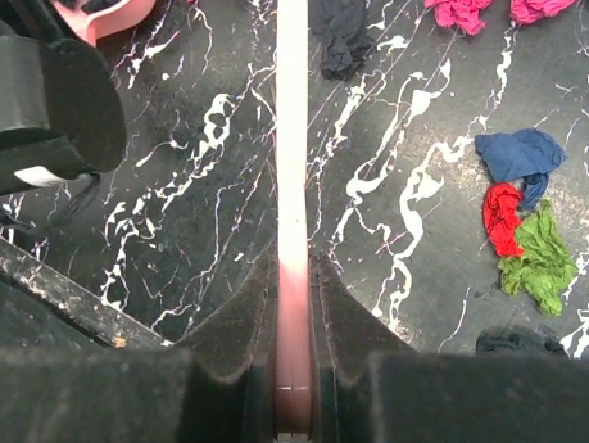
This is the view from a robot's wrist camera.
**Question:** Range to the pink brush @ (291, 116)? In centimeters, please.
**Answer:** 13.2 cm

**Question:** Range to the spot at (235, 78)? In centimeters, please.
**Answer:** 40.1 cm

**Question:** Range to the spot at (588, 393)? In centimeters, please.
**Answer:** 3.4 cm

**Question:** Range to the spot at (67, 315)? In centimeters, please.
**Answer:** 45.5 cm

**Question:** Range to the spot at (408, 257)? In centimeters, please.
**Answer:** 36.3 cm

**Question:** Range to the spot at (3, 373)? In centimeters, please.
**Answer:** 3.5 cm

